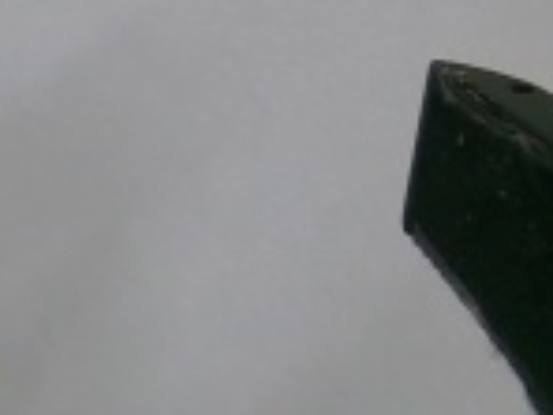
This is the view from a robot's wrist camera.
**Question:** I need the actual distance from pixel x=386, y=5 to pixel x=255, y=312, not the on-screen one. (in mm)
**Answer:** 100 mm

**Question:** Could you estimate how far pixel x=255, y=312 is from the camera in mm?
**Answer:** 194 mm

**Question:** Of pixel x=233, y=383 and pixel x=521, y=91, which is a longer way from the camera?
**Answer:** Pixel x=233, y=383

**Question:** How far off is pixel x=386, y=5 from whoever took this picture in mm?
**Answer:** 240 mm

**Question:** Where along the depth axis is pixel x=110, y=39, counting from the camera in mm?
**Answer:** 206 mm

